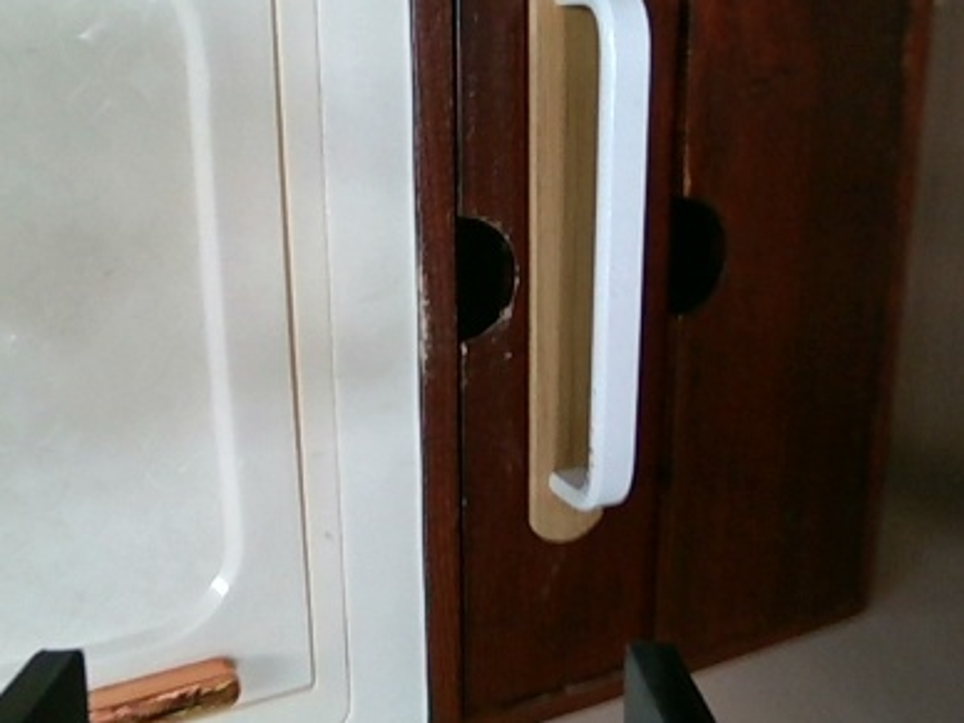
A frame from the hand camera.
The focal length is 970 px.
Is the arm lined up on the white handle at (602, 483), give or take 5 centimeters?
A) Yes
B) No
B
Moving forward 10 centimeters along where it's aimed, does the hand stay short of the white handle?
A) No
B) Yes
B
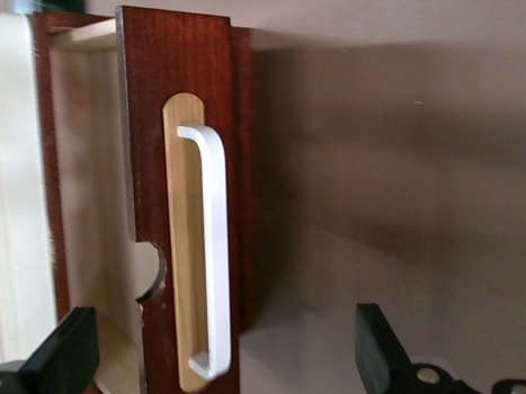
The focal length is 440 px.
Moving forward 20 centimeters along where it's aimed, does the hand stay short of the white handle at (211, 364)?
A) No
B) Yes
A
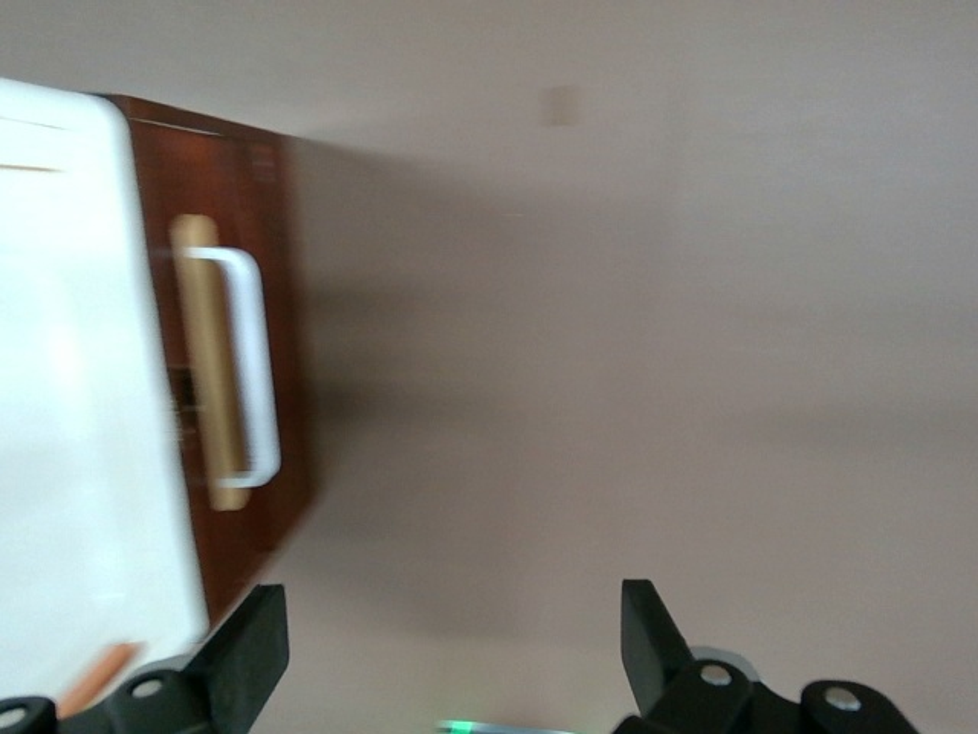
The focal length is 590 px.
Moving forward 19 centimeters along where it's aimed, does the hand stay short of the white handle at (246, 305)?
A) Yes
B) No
A
